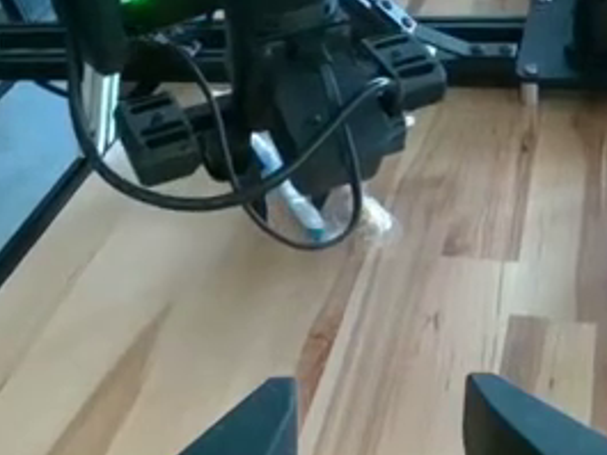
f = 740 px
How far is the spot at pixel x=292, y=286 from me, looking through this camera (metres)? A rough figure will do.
About 0.43 m from the camera.

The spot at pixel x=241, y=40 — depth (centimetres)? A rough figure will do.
The depth is 37 cm.

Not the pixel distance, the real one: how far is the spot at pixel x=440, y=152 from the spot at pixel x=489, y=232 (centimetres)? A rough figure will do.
Just about 9 cm.

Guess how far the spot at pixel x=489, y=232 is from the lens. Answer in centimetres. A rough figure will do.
Looks like 44 cm.

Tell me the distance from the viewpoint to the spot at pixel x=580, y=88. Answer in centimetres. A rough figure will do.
About 51 cm from the camera.

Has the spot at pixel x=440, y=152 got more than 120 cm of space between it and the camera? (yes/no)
no

